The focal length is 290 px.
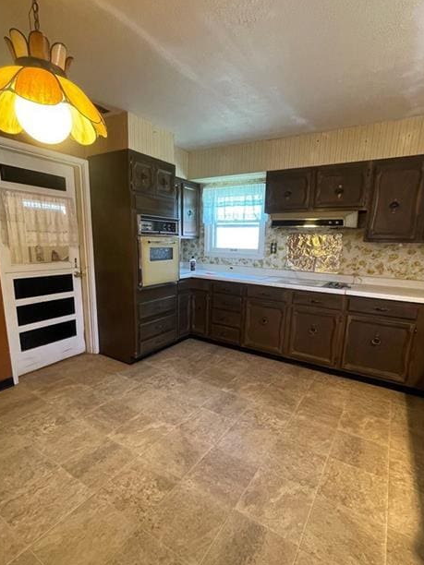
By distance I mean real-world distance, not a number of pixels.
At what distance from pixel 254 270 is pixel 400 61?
2.53 meters

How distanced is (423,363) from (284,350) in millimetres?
1297

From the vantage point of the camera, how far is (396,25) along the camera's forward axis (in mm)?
1661

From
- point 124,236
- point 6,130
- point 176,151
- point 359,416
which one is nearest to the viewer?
point 6,130

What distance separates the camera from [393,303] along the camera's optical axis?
106 inches

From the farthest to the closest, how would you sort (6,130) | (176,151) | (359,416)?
(176,151) → (359,416) → (6,130)

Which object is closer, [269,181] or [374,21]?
[374,21]

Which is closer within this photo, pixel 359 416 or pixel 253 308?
pixel 359 416

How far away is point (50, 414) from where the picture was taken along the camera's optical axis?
7.46 feet

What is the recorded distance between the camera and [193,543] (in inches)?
51.7

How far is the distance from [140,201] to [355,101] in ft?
6.90

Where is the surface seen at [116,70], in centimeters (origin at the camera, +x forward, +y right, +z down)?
(217, -68, -149)

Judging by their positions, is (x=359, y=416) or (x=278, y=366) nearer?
(x=359, y=416)

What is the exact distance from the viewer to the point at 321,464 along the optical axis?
1.83 metres

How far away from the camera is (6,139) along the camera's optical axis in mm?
2582

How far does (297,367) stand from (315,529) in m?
1.92

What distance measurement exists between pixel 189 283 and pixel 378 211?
2302 mm

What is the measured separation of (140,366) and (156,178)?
2075 mm

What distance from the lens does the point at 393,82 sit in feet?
7.30

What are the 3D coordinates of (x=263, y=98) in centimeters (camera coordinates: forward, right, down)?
(254, 43, -152)

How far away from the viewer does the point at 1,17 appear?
1700 mm

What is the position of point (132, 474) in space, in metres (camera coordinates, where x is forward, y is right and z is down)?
(1.71, -0.49, 1.19)

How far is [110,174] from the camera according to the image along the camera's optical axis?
308 cm
